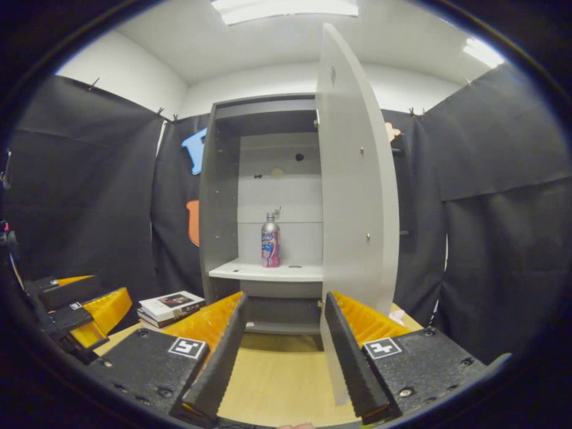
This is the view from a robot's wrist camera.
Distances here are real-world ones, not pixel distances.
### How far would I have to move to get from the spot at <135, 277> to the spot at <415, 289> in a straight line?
About 1.715 m, straight-line.

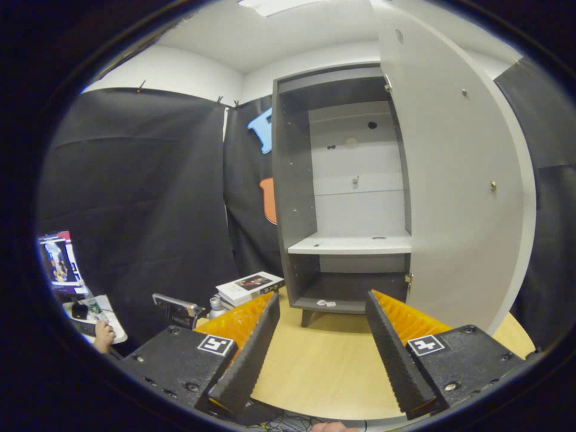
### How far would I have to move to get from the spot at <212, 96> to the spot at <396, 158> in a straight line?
About 1.496 m, straight-line.

